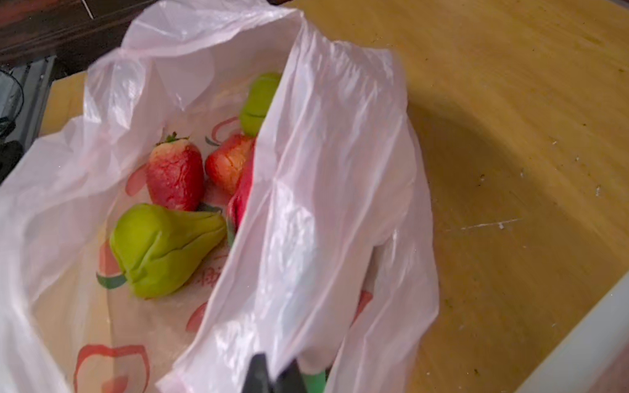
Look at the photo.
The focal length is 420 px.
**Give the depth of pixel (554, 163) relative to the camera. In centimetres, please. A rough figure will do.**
37 centimetres

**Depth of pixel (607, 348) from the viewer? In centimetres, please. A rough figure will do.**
19 centimetres

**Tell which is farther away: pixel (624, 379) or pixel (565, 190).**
pixel (565, 190)

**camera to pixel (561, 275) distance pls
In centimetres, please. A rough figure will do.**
31 centimetres

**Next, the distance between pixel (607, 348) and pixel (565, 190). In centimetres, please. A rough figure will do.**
19 centimetres

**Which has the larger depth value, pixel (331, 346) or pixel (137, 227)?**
pixel (137, 227)

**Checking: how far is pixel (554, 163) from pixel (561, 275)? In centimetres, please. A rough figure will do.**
10 centimetres

